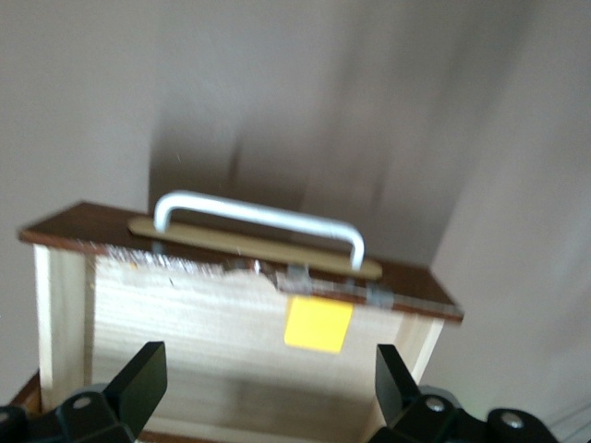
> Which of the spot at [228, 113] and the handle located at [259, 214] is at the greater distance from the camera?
the spot at [228, 113]
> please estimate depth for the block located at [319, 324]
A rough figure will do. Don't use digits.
thirty centimetres
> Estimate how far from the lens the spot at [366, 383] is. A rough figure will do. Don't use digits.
thirty-eight centimetres
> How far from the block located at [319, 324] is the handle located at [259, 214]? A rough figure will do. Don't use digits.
ten centimetres
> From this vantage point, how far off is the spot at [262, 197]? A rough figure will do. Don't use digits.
forty-two centimetres
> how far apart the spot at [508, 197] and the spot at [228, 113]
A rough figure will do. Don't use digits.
thirty-four centimetres
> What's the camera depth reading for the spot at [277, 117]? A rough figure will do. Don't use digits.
thirty-nine centimetres
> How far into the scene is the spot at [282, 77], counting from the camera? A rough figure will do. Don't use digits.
thirty-seven centimetres
